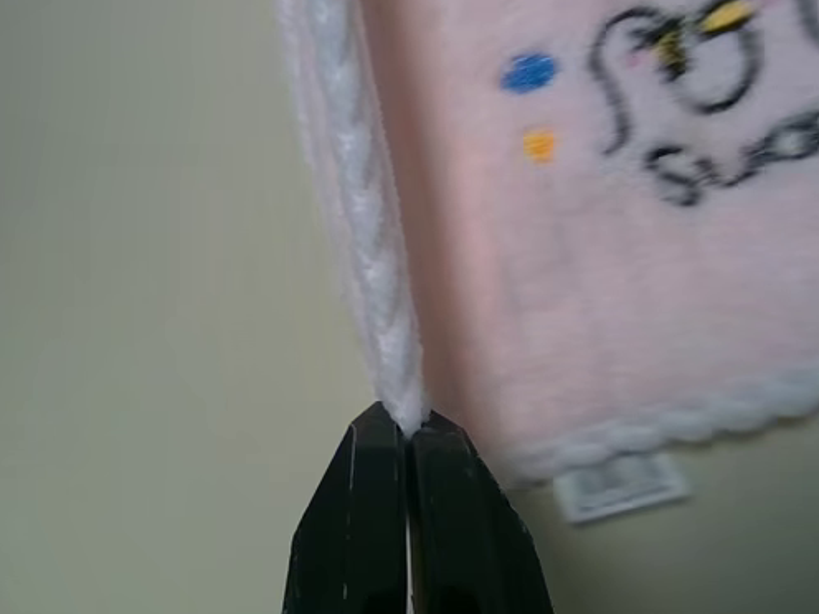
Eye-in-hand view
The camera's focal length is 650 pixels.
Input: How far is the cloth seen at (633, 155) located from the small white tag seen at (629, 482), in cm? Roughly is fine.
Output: The real-world distance between the cloth seen at (633, 155) and the small white tag seen at (629, 482) is approximately 7 centimeters.
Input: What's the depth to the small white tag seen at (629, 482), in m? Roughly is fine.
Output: In this image, the depth of the small white tag seen at (629, 482) is roughly 0.14 meters.
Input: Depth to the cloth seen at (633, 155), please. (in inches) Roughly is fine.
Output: From the lens, the cloth seen at (633, 155) is about 5 inches away.
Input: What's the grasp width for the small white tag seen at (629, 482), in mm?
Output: The small white tag seen at (629, 482) measures 11 millimeters across.
